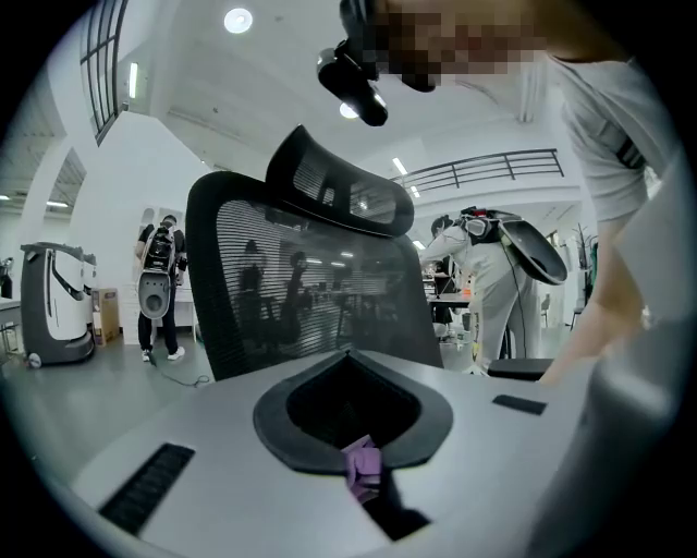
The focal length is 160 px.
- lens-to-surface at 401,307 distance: 36.0 centimeters
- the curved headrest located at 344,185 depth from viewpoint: 29.6 centimeters
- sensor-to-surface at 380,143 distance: 372.3 centimeters
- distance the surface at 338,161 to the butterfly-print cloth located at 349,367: Not in the image
